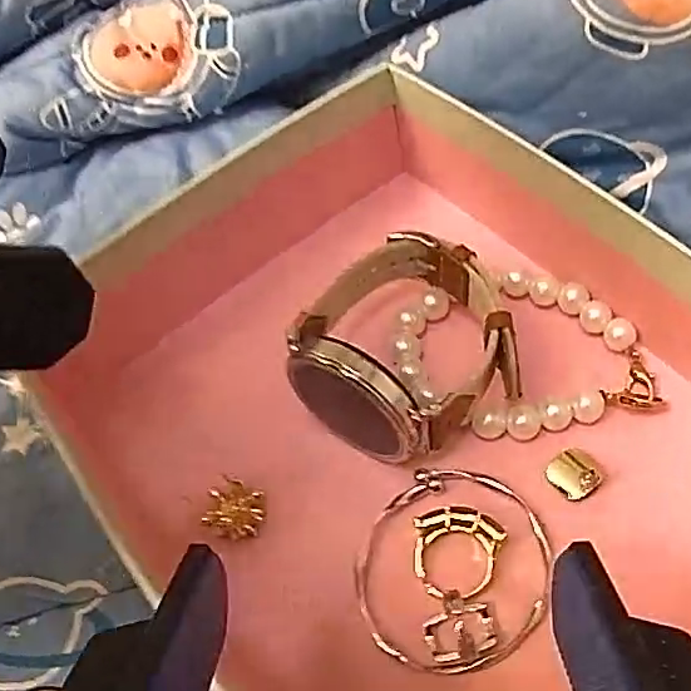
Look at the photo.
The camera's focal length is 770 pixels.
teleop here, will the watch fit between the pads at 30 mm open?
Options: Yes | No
No
